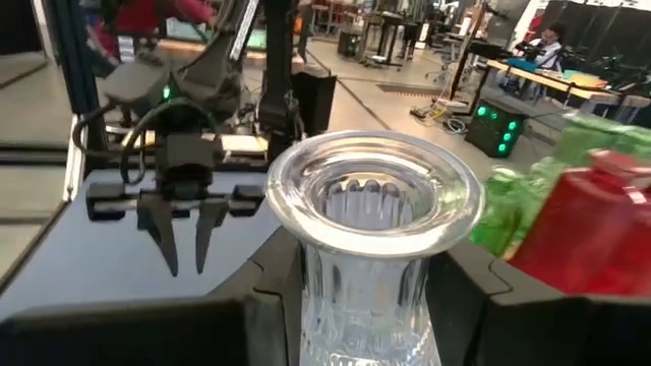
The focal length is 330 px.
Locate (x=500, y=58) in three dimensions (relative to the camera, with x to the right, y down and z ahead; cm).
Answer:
(188.1, -130.1, 348.5)

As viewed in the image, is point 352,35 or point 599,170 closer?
point 599,170

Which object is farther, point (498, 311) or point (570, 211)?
point (570, 211)

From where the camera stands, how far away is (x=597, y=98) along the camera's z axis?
2.717m

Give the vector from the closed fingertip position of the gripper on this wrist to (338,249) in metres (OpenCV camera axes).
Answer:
(-0.008, -0.004, -0.038)

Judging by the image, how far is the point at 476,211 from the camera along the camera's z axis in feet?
0.250

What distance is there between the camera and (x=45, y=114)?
2.660 m

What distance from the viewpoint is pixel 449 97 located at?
4399 mm

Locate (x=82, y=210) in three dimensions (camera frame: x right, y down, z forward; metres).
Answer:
(-0.390, 0.049, 0.529)

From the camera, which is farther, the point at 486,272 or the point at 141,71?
the point at 141,71

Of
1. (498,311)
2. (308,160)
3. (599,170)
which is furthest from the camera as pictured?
(599,170)

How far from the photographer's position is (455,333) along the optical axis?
0.079m

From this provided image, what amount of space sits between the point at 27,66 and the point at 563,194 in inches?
187.15

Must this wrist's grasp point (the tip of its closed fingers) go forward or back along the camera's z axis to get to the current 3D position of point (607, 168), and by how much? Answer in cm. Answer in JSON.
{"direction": "forward", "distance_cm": 10.9}

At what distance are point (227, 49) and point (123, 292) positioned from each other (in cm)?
34.4

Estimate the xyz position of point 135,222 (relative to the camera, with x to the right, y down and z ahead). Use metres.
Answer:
(-0.303, 0.067, 0.527)

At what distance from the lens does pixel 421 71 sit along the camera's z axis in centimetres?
596.9

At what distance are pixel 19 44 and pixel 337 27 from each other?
460.7cm

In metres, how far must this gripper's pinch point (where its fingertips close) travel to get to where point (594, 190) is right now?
0.206

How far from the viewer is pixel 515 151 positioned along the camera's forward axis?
3.471 metres

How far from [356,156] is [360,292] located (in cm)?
4.0

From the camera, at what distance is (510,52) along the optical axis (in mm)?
3572

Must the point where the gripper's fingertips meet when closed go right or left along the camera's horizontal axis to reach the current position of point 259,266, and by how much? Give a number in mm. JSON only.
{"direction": "left", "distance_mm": 25}

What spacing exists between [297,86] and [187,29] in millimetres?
1248

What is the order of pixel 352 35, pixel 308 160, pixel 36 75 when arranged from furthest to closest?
pixel 352 35, pixel 36 75, pixel 308 160

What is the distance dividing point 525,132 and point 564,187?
150.27 inches

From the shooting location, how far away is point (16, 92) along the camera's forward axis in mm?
2958
